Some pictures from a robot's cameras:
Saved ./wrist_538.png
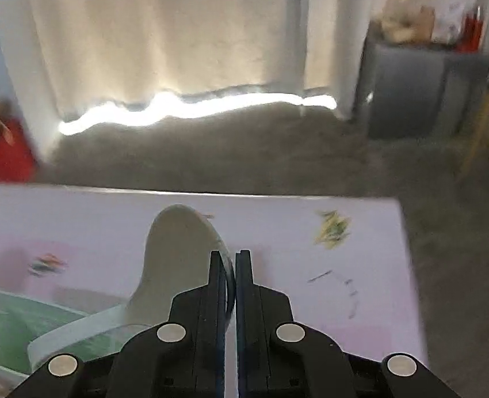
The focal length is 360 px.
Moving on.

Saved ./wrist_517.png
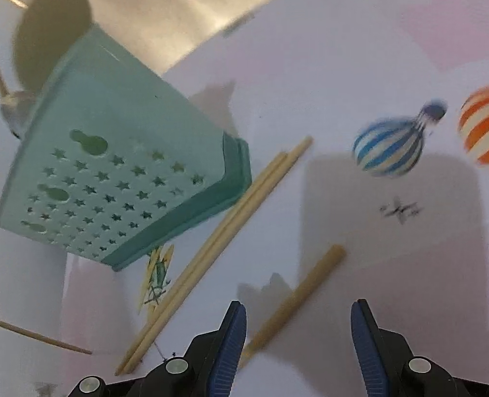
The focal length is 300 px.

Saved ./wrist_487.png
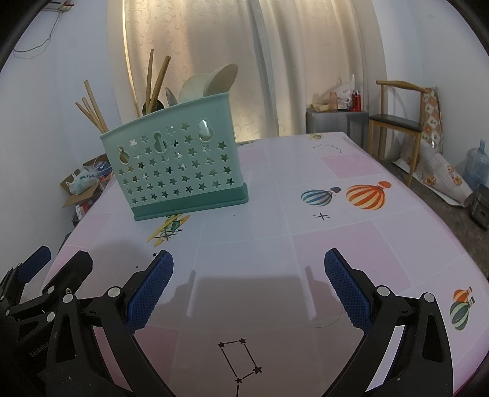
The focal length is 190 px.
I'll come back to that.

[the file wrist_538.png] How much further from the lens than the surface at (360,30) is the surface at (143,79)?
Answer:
0.27 metres
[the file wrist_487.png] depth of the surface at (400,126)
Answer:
0.83 metres
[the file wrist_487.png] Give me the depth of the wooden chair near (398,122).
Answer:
0.86 metres
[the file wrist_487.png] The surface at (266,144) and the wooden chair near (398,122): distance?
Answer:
1.06 metres
